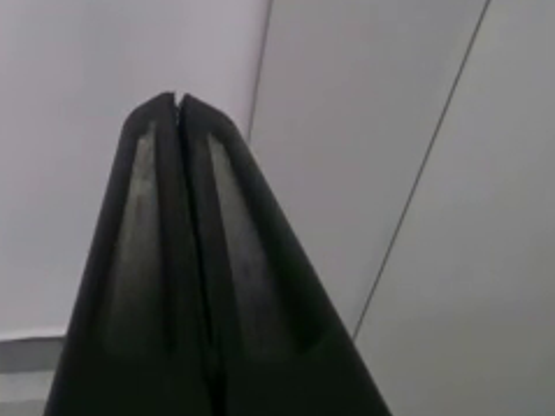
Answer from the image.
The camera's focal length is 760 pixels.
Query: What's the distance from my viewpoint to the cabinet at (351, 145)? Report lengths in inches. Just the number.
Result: 22.5
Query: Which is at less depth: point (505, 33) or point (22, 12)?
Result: point (505, 33)
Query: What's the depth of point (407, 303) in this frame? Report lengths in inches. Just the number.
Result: 22.7
